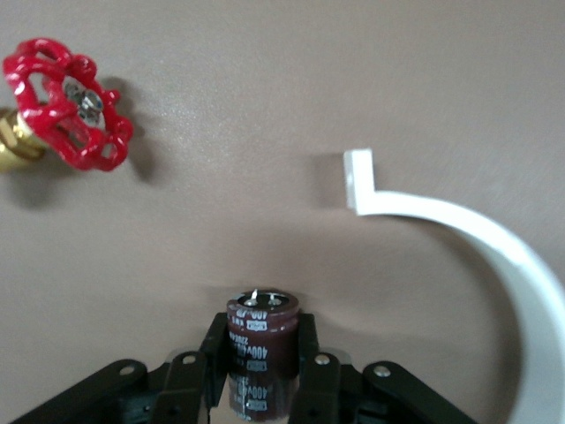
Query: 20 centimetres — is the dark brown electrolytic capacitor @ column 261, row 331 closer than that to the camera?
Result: Yes
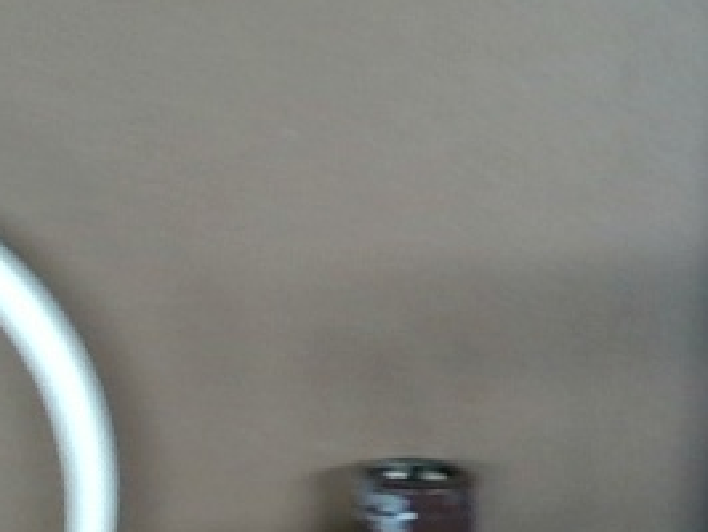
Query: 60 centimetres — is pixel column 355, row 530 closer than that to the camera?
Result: Yes
